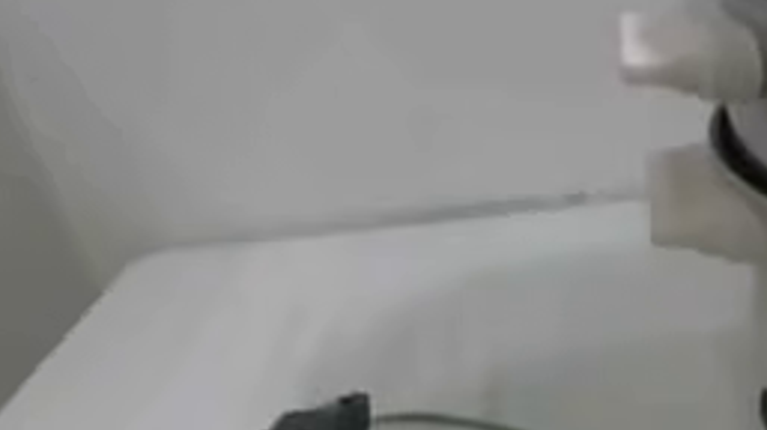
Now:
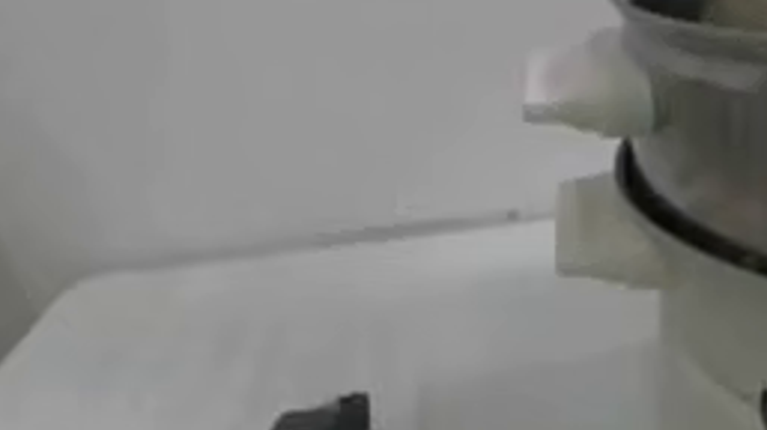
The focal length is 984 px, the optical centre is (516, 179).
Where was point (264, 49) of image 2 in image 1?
[330, 24]
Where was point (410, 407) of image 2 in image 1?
[478, 388]
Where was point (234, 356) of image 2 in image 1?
[299, 333]
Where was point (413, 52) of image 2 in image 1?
[481, 28]
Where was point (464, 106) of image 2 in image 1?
[531, 84]
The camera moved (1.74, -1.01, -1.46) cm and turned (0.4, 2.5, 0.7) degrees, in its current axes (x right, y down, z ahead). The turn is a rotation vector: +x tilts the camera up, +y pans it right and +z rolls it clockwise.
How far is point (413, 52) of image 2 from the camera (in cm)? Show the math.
Same point in image 1: (481, 28)
Lens distortion: small
Corrected for the turn = (481, 28) rotated by (-0.4, -2.5, -0.7) degrees = (436, 35)
Parallax in x = 436 − 413 = 23 px
Pixels from centre = 436 − 516 = -80 px
Depth = (focal length × move right − pixels from centre × move ahead) / parallax = (984 × 1.74 − (-80) × (-1.46)) / 23 = (1712.16 − 116.8) / 23 = 1595.36 / 23 = 69.4 cm
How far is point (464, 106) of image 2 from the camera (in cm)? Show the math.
Same point in image 1: (531, 84)
Lens distortion: small
Corrected for the turn = (531, 84) rotated by (-0.4, -2.5, -0.7) degrees = (487, 91)
Parallax in x = 487 − 464 = 23 px
Pixels from centre = 487 − 516 = -29 px
Depth = (focal length × move right − pixels from centre × move ahead) / parallax = (984 × 1.74 − (-29) × (-1.46)) / 23 = (1712.16 − 42.34) / 23 = 1669.82 / 23 = 72.6 cm
